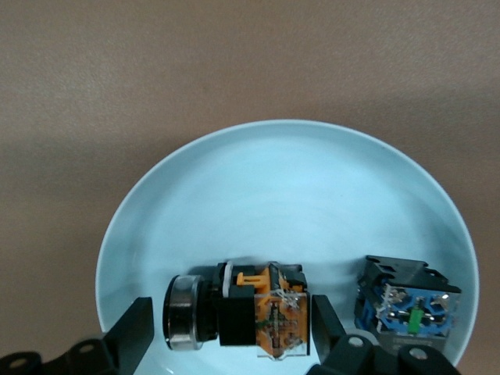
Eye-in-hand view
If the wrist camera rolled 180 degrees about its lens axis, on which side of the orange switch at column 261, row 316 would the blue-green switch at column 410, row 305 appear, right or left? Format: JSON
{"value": "left"}
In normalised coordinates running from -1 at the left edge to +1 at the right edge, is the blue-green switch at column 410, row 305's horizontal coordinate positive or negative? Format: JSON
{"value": "positive"}
